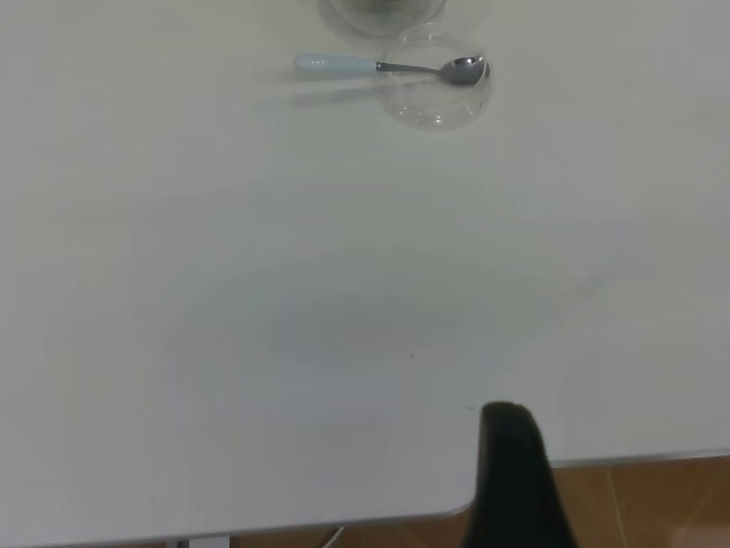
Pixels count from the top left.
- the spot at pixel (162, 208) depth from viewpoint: 542 mm.
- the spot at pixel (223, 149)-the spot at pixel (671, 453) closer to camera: The spot at pixel (671, 453).
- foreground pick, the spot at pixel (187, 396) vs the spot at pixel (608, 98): The spot at pixel (187, 396).
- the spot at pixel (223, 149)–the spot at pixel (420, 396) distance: 232 mm.
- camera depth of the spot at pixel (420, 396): 485 mm.
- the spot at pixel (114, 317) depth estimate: 507 mm.
